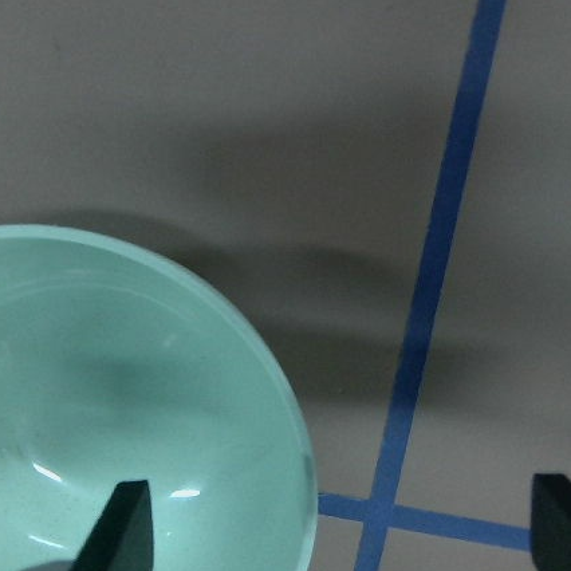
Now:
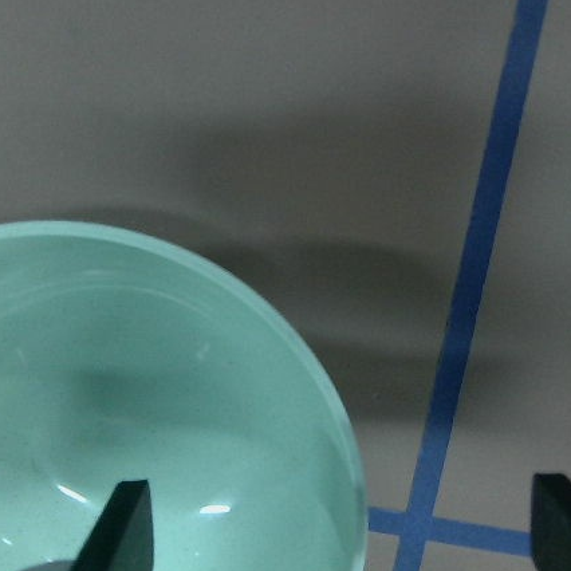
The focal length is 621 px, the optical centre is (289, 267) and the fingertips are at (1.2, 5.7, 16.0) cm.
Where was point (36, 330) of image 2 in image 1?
[20, 322]
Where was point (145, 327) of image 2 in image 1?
[122, 322]
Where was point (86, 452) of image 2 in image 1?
[67, 437]
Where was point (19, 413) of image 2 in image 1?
[4, 399]
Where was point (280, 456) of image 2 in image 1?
[247, 446]
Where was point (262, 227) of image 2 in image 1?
[236, 232]
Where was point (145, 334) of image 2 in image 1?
[122, 328]
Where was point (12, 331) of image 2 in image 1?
out of view
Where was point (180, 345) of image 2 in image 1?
[155, 339]
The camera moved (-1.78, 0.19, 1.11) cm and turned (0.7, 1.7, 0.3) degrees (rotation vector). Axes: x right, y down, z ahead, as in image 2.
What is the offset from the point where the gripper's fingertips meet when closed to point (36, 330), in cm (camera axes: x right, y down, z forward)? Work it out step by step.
Same point in image 1: (20, 322)
Lens distortion: small
Without the rotation = (20, 322) rotated by (-0.7, -1.7, -0.3) degrees = (-2, 332)
Parallax in x = -2 - 36 = -38 px
Pixels from centre = -2 - 289 = -291 px
Depth = (focal length * move right - pixels from centre * move ahead) / parallax = (621 * (-1.78) - (-291) * 1.11) / (-38) = (-1105.38 - (-323.01)) / (-38) = -782.37 / (-38) = 20.6 cm
Right of the camera = (x - centre x) * depth / focal length = (36 - 289) * 20.6 / 621 = -8.4 cm
Down from the camera = (y - centre y) * depth / focal length = (330 - 267) * 20.6 / 621 = 2.1 cm
From the fingertips = (right, down, depth) - fingertips = (-8.4, 2.1, 20.6) - (1.2, 5.7, 16.0) = (-9.6, -3.6, 4.6) cm
Is that point where the fingertips would close? no
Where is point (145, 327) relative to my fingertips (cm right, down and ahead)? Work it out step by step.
Same point in image 1: (122, 322)
Lens distortion: small
Without the rotation = (122, 322) rotated by (-0.7, -1.7, -0.3) degrees = (102, 331)
Parallax in x = 102 - 145 = -43 px
Pixels from centre = 102 - 289 = -187 px
Depth = (focal length * move right - pixels from centre * move ahead) / parallax = (621 * (-1.78) - (-187) * 1.11) / (-43) = (-1105.38 - (-207.57)) / (-43) = -897.81 / (-43) = 20.9 cm
Right of the camera = (x - centre x) * depth / focal length = (145 - 289) * 20.9 / 621 = -4.8 cm
Down from the camera = (y - centre y) * depth / focal length = (327 - 267) * 20.9 / 621 = 2.0 cm
From the fingertips = (right, down, depth) - fingertips = (-4.8, 2.0, 20.9) - (1.2, 5.7, 16.0) = (-6.0, -3.7, 4.9) cm
Is that point where the fingertips would close? no
